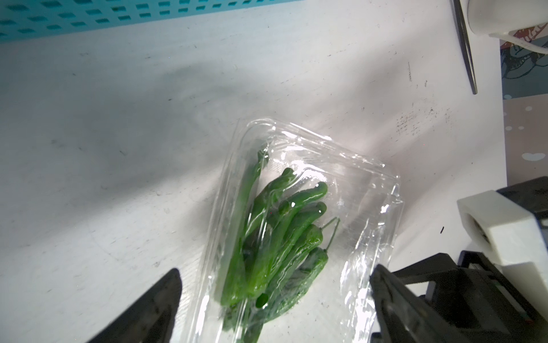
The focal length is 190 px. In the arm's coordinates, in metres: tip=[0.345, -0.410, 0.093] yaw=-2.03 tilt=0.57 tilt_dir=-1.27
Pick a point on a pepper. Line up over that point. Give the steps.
Pepper: at (273, 232)
Where the gripper would land: (247, 240)
Gap right in the image ≈ 0.017 m
Gap up in the image ≈ 0.004 m
Image right, in the arm's axes = (cos(yaw), sin(yaw)) = (cos(-2.03), sin(-2.03)) = (-0.443, -0.896)
Image up, in the arm's axes = (-sin(yaw), cos(yaw)) = (0.896, -0.443)
Move = gap right × image right + gap up × image up = 0.017 × (-0.443, -0.896) + 0.004 × (0.896, -0.443) = (-0.004, -0.017) m
Goal = tip + move = (0.345, -0.410) + (-0.004, -0.017) = (0.341, -0.427) m
Distance to move = √((-0.004)² + (-0.017)²) = 0.017 m
Lined up before moving (within 0.02 m)? 0.017 < 0.02, so yes
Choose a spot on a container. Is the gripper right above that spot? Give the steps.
Container: at (332, 315)
Where the gripper would land: (247, 240)
Gap right in the image ≈ 0.108 m
Gap up in the image ≈ -0.116 m
Image right, in the arm's axes = (cos(yaw), sin(yaw)) = (cos(-2.03), sin(-2.03)) = (-0.443, -0.896)
Image up, in the arm's axes = (-sin(yaw), cos(yaw)) = (0.896, -0.443)
Move = gap right × image right + gap up × image up = 0.108 × (-0.443, -0.896) + (-0.116) × (0.896, -0.443) = (-0.152, -0.045) m
Goal = tip + move = (0.345, -0.410) + (-0.152, -0.045) = (0.193, -0.455) m
Distance to move = √((-0.152)² + (-0.045)²) = 0.159 m
Lined up (within 0.02 m)? 0.159 ≥ 0.02, so no
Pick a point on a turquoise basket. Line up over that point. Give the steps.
Turquoise basket: at (58, 15)
Where the gripper would land: (247, 240)
Gap right in the image ≈ -0.090 m
Gap up in the image ≈ 0.118 m
Image right, in the arm's axes = (cos(yaw), sin(yaw)) = (cos(-2.03), sin(-2.03)) = (-0.443, -0.896)
Image up, in the arm's axes = (-sin(yaw), cos(yaw)) = (0.896, -0.443)
Move = gap right × image right + gap up × image up = -0.090 × (-0.443, -0.896) + 0.118 × (0.896, -0.443) = (0.146, 0.028) m
Goal = tip + move = (0.345, -0.410) + (0.146, 0.028) = (0.491, -0.382) m
Distance to move = √(0.146² + 0.028²) = 0.149 m
Lined up before moving (within 0.02 m)? 0.149 ≥ 0.02, so no
